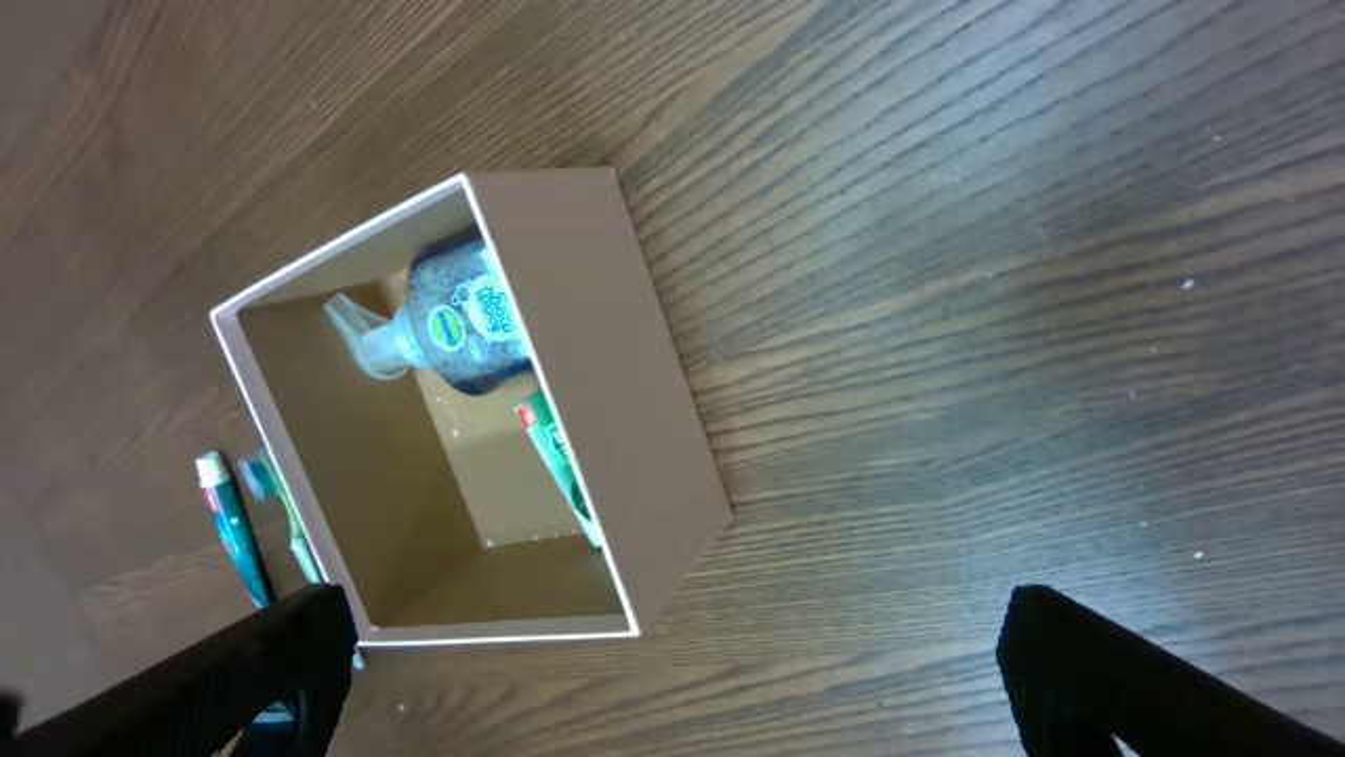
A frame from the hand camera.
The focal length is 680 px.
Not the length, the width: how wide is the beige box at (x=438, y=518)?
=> about 215 mm
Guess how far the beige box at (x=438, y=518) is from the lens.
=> about 419 mm
